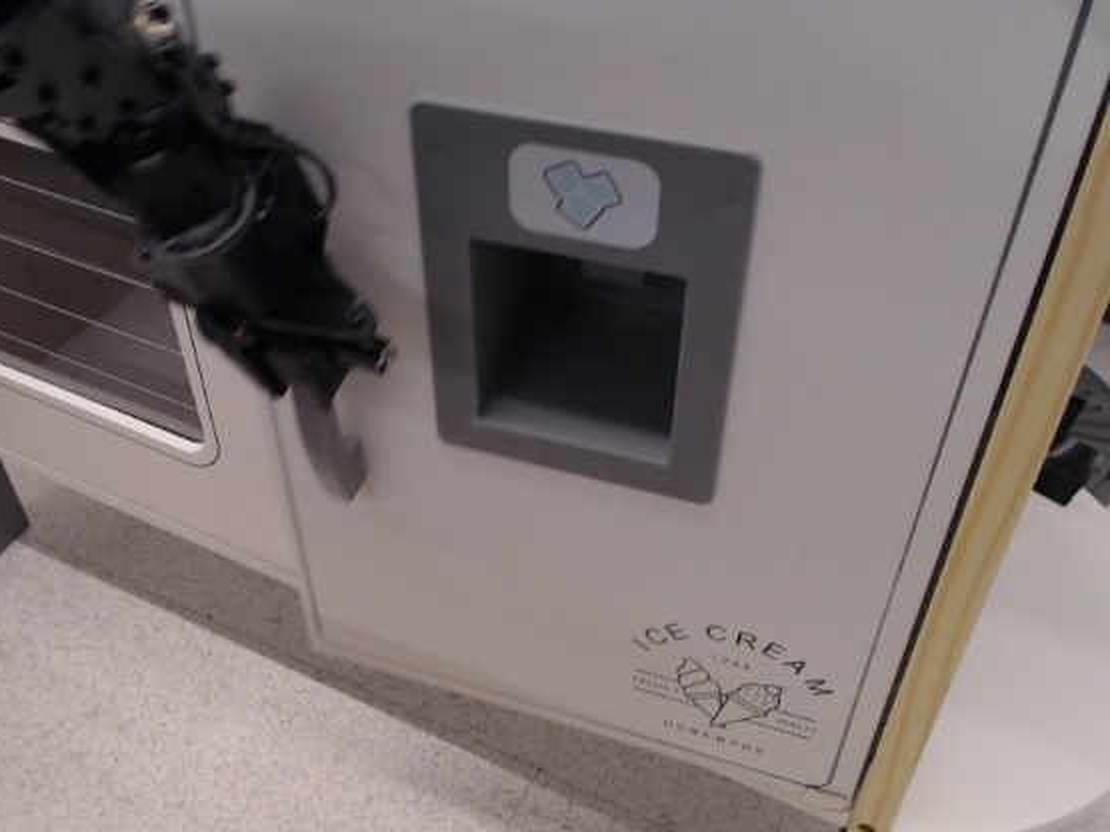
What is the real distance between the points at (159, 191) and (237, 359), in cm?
10.5
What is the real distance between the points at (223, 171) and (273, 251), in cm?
3.8
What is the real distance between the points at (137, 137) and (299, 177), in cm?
6.5
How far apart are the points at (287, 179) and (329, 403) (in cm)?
9.5
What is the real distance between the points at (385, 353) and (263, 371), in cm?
6.8
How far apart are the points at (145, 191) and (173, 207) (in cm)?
1.1
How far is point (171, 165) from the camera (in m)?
0.354
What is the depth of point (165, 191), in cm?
36.3
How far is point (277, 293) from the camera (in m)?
0.417
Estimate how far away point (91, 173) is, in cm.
35.7
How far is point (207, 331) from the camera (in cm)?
44.5
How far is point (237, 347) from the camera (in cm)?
44.9
